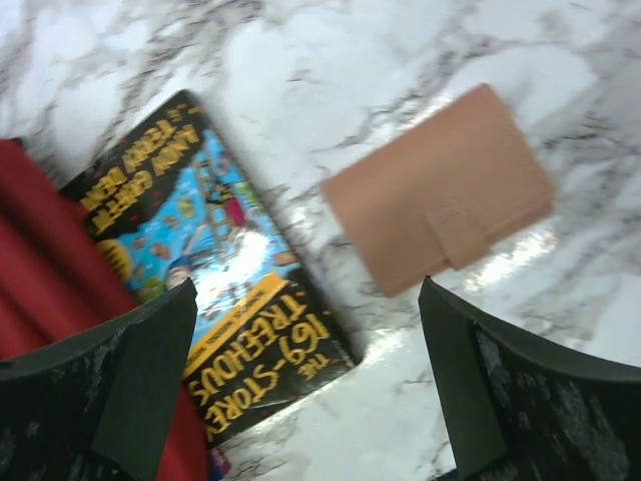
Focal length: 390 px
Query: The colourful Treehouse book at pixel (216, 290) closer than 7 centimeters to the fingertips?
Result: No.
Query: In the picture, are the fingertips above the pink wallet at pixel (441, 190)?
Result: No.
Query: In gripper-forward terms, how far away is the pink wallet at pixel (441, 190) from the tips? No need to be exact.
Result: Approximately 8 centimeters.
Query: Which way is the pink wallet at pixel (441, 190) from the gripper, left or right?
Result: Right.
